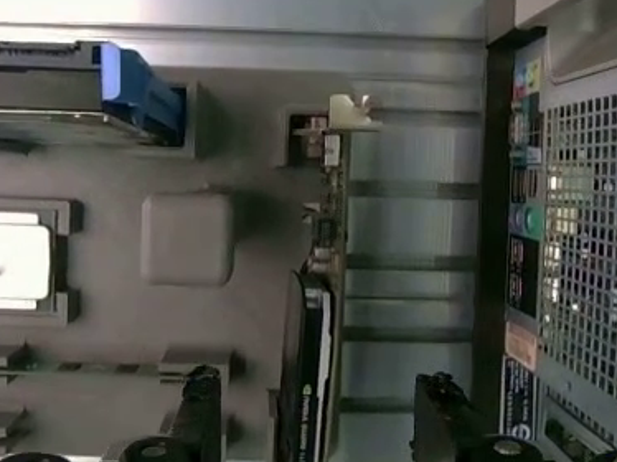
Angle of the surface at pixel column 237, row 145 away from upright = 88°
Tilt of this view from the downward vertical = 6°
